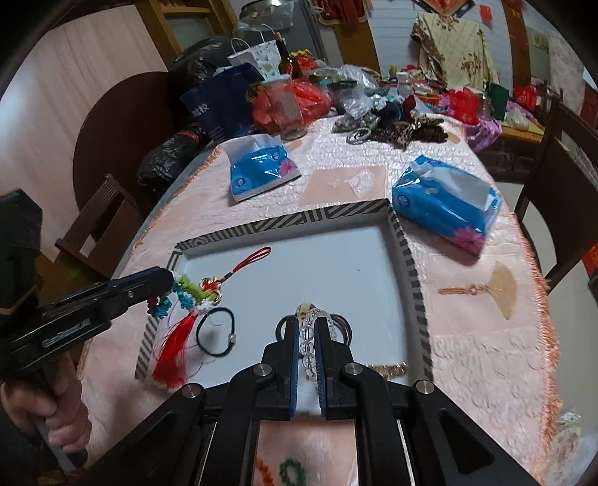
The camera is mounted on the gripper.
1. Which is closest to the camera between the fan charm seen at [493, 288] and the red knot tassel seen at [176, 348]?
the fan charm
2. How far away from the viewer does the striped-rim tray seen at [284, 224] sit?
30.5 cm
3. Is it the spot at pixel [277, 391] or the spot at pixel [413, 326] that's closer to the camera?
the spot at pixel [277, 391]
